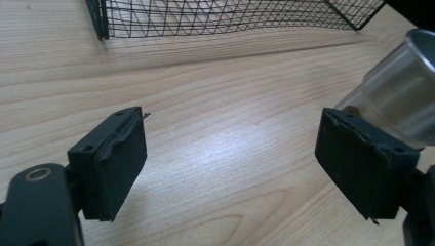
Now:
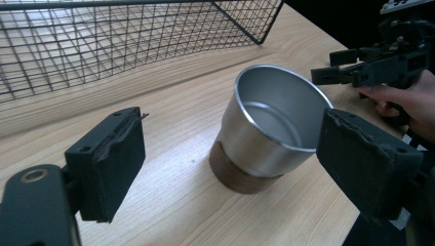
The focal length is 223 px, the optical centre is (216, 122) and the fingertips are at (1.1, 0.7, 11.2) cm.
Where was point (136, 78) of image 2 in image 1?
[252, 39]
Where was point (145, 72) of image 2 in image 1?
[258, 35]
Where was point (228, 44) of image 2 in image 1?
[328, 25]
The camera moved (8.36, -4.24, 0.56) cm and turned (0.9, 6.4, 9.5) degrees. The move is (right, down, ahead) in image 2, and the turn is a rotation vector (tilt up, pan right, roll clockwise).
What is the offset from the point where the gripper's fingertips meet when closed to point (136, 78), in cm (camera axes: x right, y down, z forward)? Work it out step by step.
Same point in image 1: (252, 39)
Lens distortion: small
Corrected for the turn = (252, 39) rotated by (-0.9, -6.4, -9.5) degrees = (213, 41)
Disparity in x = 213 - 136 = 77 px
Pixels from centre = 213 - 216 = -3 px
Depth = (focal length * move right - pixels from centre * move ahead) / disparity = (223 * 8.36 - (-3) * 0.56) / 77 = (1864.28 - (-1.68)) / 77 = 1865.96 / 77 = 24.2 cm
Right of the camera = (x - centre x) * depth / focal length = (136 - 216) * 24.2 / 223 = -8.7 cm
Down from the camera = (y - centre y) * depth / focal length = (78 - 122) * 24.2 / 223 = -4.8 cm
Offset = (right, down, depth) - fingertips = (-8.7, -4.8, 24.2) - (1.1, 0.7, 11.2) = (-9.8, -5.5, 13.0) cm
Between the fingers? no
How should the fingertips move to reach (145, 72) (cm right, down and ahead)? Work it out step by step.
Same point in image 1: (258, 35)
Lens distortion: small
Corrected for the turn = (258, 35) rotated by (-0.9, -6.4, -9.5) degrees = (218, 36)
Disparity in x = 218 - 145 = 73 px
Pixels from centre = 218 - 216 = 2 px
Depth = (focal length * move right - pixels from centre * move ahead) / disparity = (223 * 8.36 - 2 * 0.56) / 73 = (1864.28 - 1.12) / 73 = 1863.16 / 73 = 25.5 cm
Right of the camera = (x - centre x) * depth / focal length = (145 - 216) * 25.5 / 223 = -8.1 cm
Down from the camera = (y - centre y) * depth / focal length = (72 - 122) * 25.5 / 223 = -5.7 cm
Offset = (right, down, depth) - fingertips = (-8.1, -5.7, 25.5) - (1.1, 0.7, 11.2) = (-9.2, -6.4, 14.3) cm
Between the fingers? no
